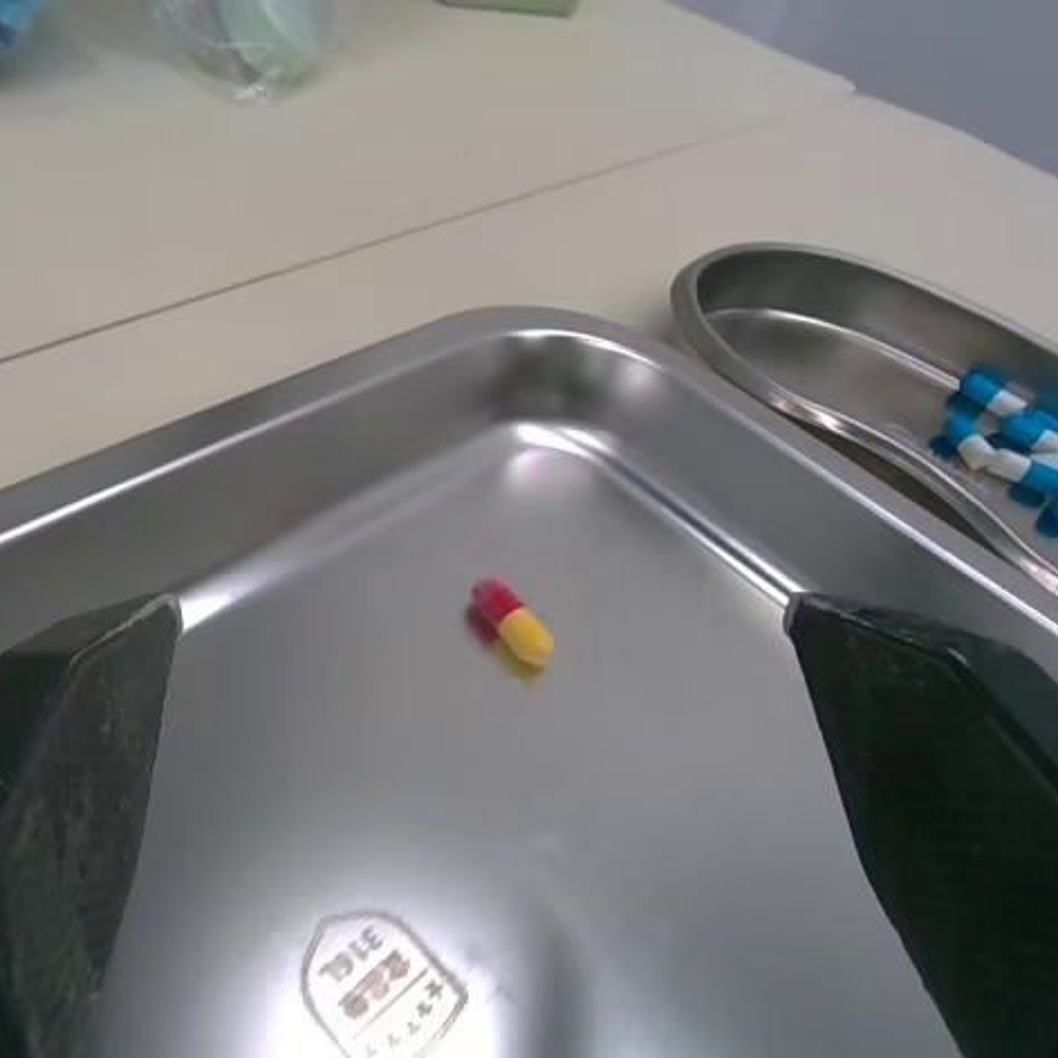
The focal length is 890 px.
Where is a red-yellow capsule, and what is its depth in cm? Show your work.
Location: (496, 604)
Edge pixels: (478, 582), (547, 661)
Apparent size = √((547 - 478)² + (661 - 582)²) = 105 px
Actual size ≈ 2.2 cm
Depth = focal length · actual size / apparent size = 890 · 2.2 / 105 = 18.6 cm
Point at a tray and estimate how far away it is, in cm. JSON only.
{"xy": [597, 850], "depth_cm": 14.9}
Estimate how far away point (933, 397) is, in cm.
26.9
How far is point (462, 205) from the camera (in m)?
0.305
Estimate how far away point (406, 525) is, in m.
0.196
